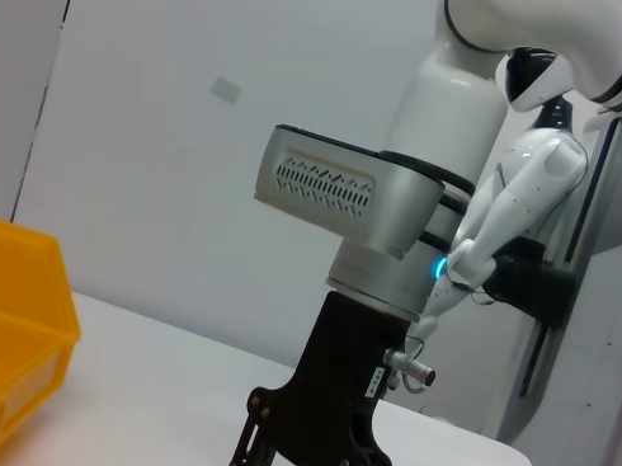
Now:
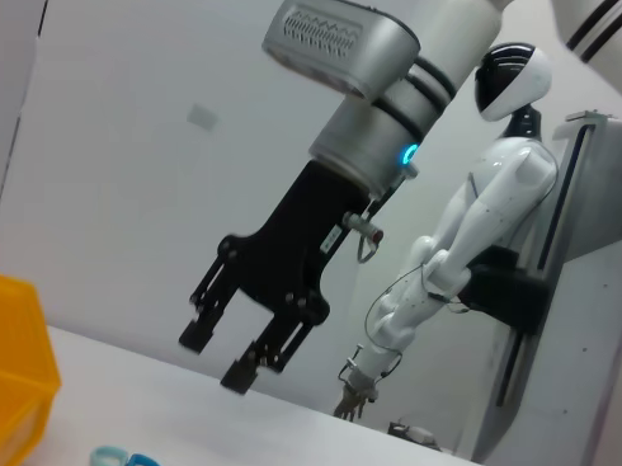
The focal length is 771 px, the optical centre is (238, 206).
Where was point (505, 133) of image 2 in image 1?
[536, 124]
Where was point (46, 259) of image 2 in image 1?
[70, 227]
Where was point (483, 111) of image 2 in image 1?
[512, 101]
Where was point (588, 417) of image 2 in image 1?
[611, 411]
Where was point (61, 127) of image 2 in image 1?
[88, 97]
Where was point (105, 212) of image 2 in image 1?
[129, 182]
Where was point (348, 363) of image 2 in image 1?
hidden
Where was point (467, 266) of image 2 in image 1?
[493, 256]
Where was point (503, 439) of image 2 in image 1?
[524, 432]
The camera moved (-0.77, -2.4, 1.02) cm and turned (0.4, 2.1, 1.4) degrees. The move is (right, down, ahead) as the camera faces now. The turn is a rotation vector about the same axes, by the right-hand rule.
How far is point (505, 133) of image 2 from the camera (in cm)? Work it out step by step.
In image 1: (536, 124)
Lens distortion: small
With the camera's turn undone = (536, 124) rotated by (-0.4, -2.1, -1.4) degrees = (502, 124)
Disparity in y = 124 - 133 = -9 px, too small to triangulate
Estimated depth ≈ 204.3 cm
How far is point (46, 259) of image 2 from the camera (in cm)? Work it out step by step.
In image 1: (70, 227)
Lens distortion: small
With the camera's turn undone = (70, 227) rotated by (-0.4, -2.1, -1.4) degrees = (41, 237)
Disparity in y = 237 - 259 = -22 px
Pixels from centre = 237 - 206 = 31 px
Depth = (focal length × move down - pixels from centre × move ahead) / disparity = (771 × (-2.4) - 31 × 1.02) / (-22) = (-1850.4 - 31.62) / (-22) = -1882.02 / (-22) = 85.5 cm
